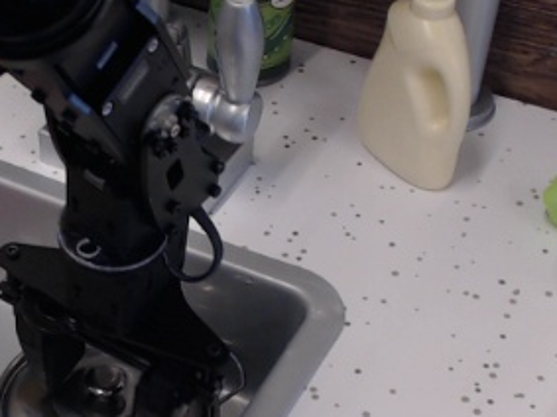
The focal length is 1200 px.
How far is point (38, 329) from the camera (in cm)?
48.4
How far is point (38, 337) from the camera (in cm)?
48.8
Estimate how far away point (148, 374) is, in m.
0.471
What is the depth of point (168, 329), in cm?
46.2
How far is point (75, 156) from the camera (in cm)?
40.5
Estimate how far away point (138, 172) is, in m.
0.402
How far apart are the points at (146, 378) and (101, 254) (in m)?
0.066
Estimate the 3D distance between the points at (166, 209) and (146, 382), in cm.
8.8
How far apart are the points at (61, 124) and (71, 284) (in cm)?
7.2
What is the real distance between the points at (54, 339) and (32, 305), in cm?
2.2
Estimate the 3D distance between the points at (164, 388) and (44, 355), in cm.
6.0
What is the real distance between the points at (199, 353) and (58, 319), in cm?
6.7
